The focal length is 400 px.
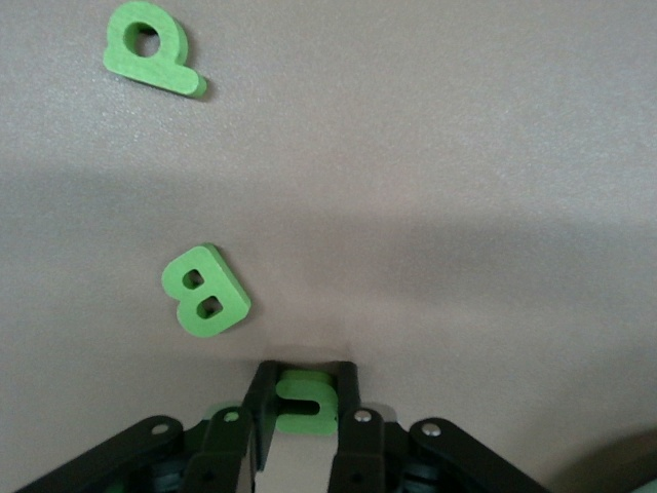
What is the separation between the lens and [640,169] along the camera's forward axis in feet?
0.470

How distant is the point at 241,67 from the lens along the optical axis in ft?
0.450

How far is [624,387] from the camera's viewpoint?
0.158 metres

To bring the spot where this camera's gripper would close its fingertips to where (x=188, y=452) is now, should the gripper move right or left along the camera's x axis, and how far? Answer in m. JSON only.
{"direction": "left", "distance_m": 0.029}

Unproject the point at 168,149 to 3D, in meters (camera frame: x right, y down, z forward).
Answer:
(-0.058, -0.036, 0.142)

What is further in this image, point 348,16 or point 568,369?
point 568,369

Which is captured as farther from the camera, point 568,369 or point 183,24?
point 568,369

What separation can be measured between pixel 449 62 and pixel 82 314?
165 millimetres

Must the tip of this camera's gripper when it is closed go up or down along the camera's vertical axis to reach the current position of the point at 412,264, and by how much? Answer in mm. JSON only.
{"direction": "up", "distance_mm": 57}

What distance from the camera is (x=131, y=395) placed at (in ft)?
0.523

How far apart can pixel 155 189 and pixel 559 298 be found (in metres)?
0.158

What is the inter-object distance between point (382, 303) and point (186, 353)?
79 millimetres

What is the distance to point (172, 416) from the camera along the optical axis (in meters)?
0.161

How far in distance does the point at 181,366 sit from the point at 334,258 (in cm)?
7.5

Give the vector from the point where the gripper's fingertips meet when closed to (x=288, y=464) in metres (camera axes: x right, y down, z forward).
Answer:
(-0.008, 0.027, 0.001)

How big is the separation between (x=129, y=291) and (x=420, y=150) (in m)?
0.121

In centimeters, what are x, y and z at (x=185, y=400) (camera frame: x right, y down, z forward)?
(-5.9, 6.0, 16.0)

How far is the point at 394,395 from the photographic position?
0.523 ft

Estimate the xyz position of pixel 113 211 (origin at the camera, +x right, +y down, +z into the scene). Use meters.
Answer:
(-0.081, -0.015, 0.146)

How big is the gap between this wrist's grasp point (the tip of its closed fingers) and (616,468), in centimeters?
13.2

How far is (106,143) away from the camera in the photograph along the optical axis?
142 millimetres

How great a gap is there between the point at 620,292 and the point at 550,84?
8.3 centimetres

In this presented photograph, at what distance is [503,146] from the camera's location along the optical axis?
0.142 meters

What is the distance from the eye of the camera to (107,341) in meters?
0.155
